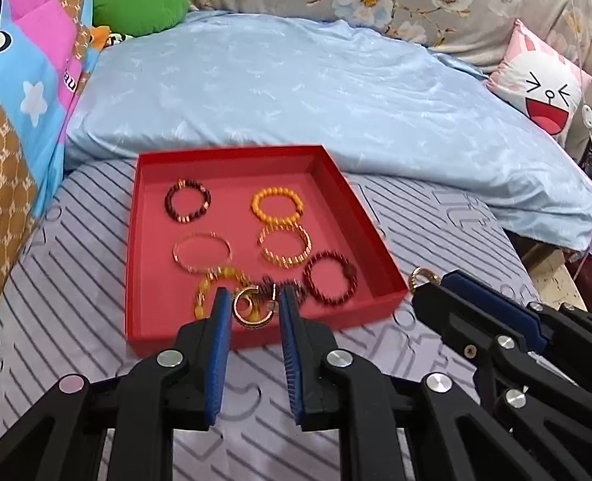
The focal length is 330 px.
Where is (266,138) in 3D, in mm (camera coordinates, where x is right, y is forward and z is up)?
(-39, 438, 141)

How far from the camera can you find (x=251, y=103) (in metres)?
0.502

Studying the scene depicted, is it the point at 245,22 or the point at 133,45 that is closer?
the point at 133,45

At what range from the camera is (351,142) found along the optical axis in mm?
477

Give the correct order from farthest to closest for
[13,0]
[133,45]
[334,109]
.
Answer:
[133,45], [334,109], [13,0]

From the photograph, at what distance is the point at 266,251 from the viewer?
0.341 m

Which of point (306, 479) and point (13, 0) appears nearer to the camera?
point (306, 479)

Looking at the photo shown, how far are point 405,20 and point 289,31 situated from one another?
47.3cm

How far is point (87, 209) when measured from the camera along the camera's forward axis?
1.121 feet

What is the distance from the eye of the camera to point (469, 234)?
43.2cm

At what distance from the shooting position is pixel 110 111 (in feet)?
1.388

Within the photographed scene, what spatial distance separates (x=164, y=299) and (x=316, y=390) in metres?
0.251

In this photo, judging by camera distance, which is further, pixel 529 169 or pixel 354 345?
pixel 529 169

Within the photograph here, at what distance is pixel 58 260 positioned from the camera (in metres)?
0.284

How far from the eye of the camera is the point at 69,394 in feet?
0.189

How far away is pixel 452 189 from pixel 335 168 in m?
0.249

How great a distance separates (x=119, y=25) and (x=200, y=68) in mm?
379

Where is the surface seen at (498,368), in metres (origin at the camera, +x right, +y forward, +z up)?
(0.067, 0.086, -0.043)

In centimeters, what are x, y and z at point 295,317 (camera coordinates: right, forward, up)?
(0.0, 10.1, -2.4)

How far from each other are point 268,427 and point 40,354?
211mm

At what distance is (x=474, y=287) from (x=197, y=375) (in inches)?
4.70

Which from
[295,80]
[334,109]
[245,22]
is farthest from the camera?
[245,22]

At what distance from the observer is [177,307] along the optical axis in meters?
0.287
